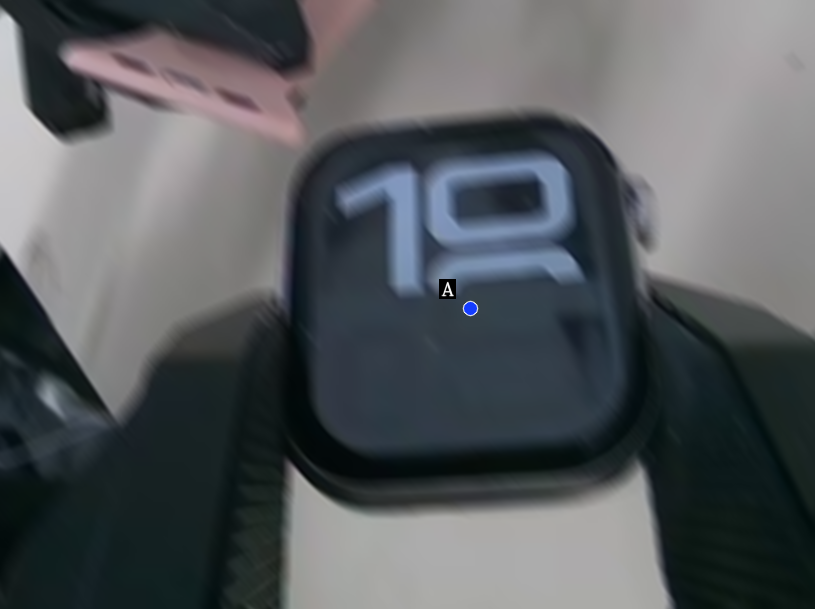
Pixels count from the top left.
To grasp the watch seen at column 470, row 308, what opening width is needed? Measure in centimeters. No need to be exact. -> 3 cm
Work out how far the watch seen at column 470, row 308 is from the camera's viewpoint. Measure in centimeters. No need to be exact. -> 9 cm
